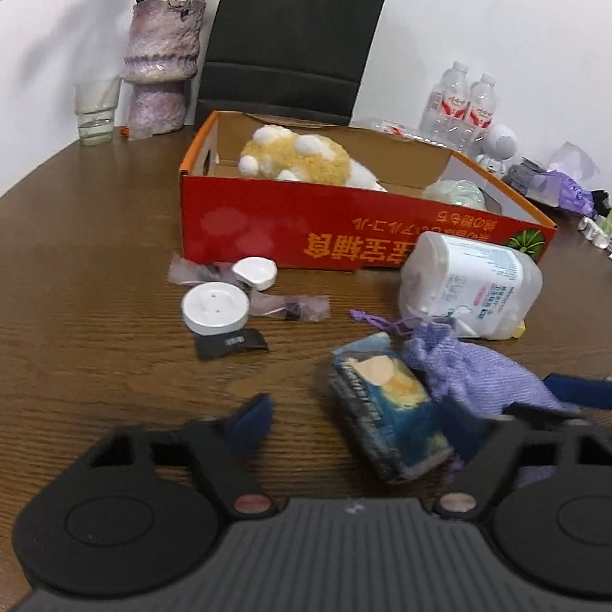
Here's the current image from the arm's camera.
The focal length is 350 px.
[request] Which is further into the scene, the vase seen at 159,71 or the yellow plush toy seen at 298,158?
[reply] vase
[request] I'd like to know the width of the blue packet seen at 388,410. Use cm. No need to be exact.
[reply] 4
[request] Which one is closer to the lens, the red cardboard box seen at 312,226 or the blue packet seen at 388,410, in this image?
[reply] blue packet
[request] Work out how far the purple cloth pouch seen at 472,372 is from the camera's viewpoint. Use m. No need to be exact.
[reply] 0.19
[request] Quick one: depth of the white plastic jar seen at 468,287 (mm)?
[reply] 215
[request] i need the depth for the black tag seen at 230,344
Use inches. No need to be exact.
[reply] 7
